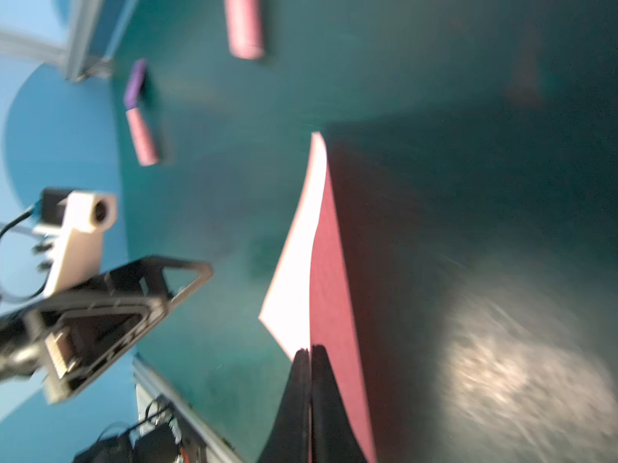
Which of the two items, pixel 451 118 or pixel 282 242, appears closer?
pixel 451 118

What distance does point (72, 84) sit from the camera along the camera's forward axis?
0.615 m

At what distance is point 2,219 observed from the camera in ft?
1.775

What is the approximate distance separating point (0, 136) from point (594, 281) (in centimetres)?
92.6

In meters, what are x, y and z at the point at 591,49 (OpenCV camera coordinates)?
(0.119, -0.072, 0.108)

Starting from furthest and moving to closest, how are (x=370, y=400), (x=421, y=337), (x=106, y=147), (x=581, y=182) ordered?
(x=106, y=147)
(x=370, y=400)
(x=421, y=337)
(x=581, y=182)

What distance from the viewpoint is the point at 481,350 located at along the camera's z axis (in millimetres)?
151

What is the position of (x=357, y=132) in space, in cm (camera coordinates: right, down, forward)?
(3.5, -6.7, 18.5)

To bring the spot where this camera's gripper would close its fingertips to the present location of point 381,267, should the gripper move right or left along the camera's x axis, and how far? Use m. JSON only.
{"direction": "right", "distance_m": 0.054}

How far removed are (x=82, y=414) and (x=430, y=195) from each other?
0.896 metres

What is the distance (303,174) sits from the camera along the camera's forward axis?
0.732 feet

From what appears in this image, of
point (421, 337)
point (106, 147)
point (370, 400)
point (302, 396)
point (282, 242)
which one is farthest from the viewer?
point (106, 147)

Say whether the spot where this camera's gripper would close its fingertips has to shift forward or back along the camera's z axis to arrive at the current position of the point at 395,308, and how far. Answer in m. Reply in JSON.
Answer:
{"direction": "forward", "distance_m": 0.084}

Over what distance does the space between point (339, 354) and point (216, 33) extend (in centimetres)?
34.3

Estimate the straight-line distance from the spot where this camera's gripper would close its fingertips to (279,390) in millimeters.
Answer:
215

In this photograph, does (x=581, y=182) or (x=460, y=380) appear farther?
(x=460, y=380)

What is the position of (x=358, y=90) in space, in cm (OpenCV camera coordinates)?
(3.5, -9.4, 18.0)

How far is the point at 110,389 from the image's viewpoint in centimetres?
67.8

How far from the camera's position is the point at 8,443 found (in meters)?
0.557

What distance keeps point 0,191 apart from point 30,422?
18.69 inches

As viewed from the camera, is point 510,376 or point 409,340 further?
point 409,340

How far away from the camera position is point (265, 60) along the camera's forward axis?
239 millimetres

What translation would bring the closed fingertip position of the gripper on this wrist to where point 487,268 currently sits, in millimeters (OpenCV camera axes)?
(99, -26, 46)

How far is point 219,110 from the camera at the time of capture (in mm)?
305

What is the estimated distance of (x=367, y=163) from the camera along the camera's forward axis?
0.182 meters

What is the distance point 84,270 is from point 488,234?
12.31 inches

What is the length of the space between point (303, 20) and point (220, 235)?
23.5cm
